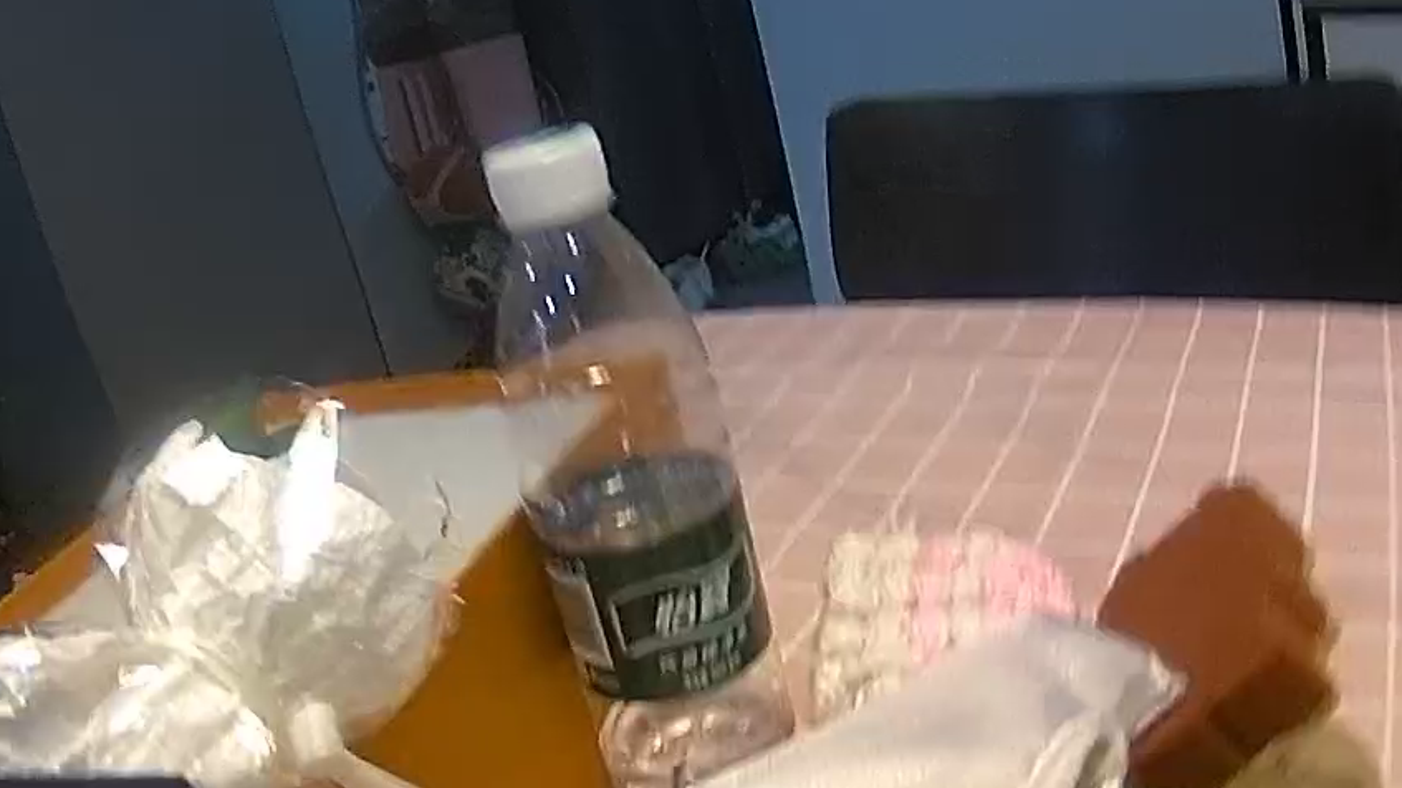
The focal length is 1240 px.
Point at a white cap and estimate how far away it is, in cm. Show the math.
Location: (550, 176)
Edge pixels: (491, 193), (606, 164)
Size in the image = √((606 - 491)² + (193 - 164)²) = 119 px
Real size ≈ 3.3 cm
Depth = focal length × real size / size in the image = 1240 × 3.3 / 119 = 34.4 cm
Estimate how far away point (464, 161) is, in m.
2.856
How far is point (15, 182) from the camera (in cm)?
202.1
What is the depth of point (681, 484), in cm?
36.0
